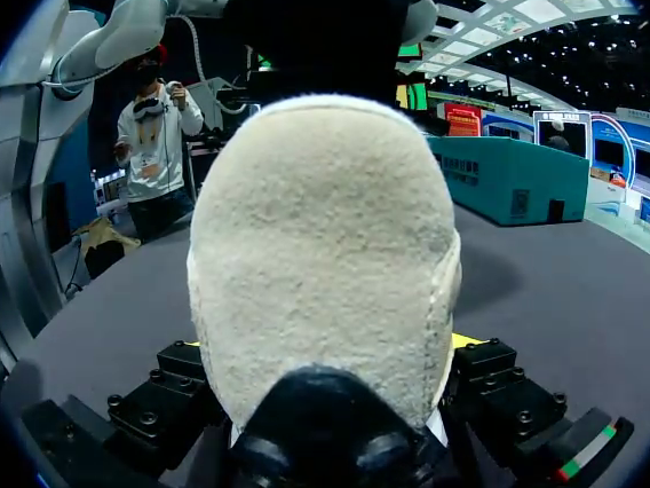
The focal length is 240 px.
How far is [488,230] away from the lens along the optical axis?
0.973 feet

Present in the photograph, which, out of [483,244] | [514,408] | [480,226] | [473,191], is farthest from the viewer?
[473,191]

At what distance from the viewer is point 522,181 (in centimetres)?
27.7

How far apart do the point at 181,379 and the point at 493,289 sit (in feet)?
0.73

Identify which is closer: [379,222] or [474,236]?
[379,222]

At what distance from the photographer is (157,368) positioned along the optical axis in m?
0.12

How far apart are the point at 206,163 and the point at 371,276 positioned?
2.24m

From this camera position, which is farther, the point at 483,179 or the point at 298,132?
the point at 483,179

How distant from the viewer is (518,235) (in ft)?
0.89

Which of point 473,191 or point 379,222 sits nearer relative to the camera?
point 379,222

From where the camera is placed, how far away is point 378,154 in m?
0.05

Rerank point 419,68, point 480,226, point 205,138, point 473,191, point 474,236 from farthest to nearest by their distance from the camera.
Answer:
point 419,68 > point 205,138 > point 473,191 > point 480,226 > point 474,236

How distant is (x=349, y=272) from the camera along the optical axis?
5.0 cm

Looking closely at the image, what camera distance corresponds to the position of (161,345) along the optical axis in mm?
139

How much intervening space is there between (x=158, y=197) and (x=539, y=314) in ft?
4.68

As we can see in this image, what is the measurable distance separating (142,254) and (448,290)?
0.41 m

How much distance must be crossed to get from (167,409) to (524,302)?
231 mm

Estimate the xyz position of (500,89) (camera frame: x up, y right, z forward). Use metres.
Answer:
(4.474, 4.979, 4.537)

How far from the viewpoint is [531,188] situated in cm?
28.0

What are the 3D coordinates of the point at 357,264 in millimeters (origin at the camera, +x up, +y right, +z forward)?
(-4, 7, 50)

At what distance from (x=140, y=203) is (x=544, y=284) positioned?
1.46m

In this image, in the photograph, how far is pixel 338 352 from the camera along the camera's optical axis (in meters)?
0.05

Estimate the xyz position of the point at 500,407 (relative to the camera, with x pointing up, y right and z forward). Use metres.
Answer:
(-0.045, 0.048, 0.042)
